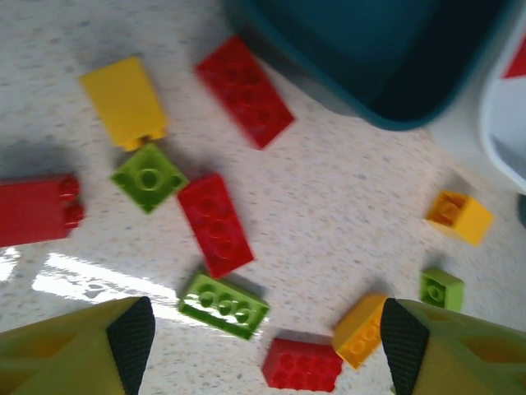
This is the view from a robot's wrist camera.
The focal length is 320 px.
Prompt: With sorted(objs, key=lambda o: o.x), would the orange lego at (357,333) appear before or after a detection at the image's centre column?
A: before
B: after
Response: B

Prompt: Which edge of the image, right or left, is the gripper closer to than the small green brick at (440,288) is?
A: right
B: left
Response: B

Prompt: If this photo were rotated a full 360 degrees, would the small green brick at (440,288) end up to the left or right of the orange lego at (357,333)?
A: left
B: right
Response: B

